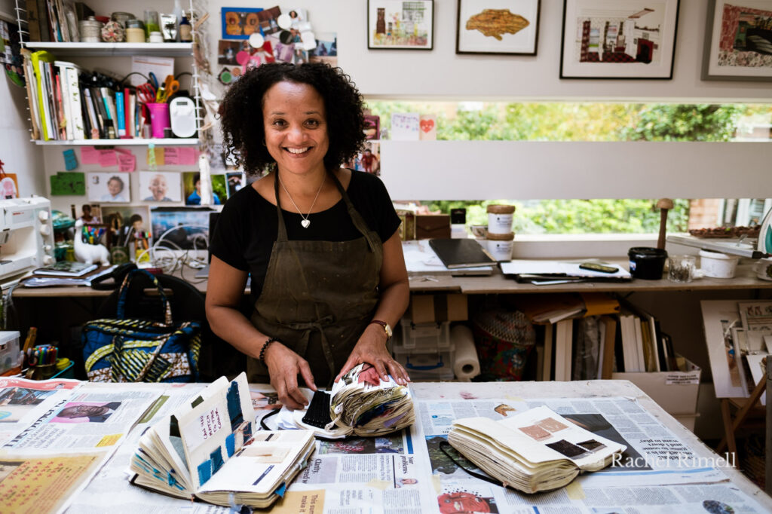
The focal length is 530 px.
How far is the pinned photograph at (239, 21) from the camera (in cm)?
291.8
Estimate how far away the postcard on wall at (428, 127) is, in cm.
313.5
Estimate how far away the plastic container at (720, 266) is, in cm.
260.4
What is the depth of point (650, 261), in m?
2.594
